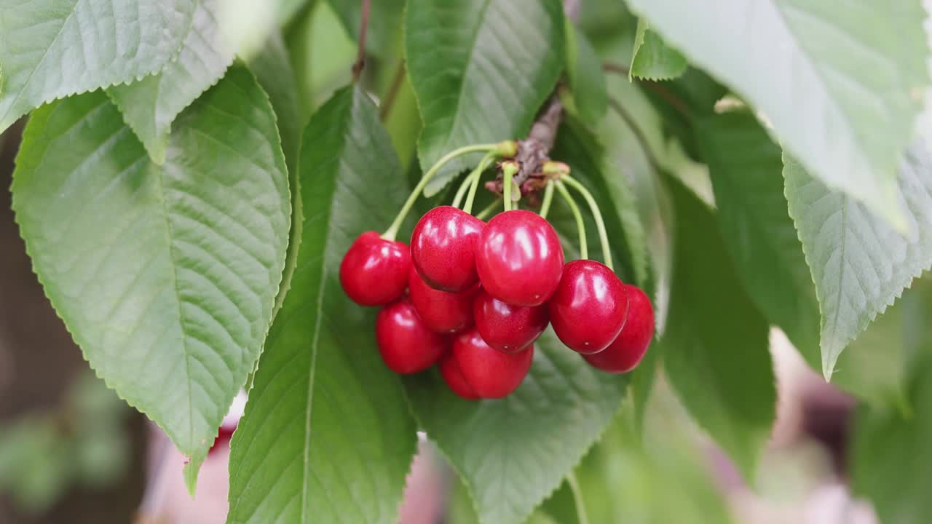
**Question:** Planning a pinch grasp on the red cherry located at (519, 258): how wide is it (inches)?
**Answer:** About 0.8in

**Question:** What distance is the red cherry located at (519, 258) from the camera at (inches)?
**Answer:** About 9.7in

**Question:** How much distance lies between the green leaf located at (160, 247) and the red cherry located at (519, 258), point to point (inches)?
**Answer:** About 3.4in

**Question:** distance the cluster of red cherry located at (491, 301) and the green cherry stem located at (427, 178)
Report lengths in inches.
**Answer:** About 1.4in

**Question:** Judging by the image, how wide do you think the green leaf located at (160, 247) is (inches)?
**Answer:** About 2.4in

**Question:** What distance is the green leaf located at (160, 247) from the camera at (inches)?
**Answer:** About 10.7in

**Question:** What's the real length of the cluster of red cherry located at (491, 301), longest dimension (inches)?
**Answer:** About 2.9in

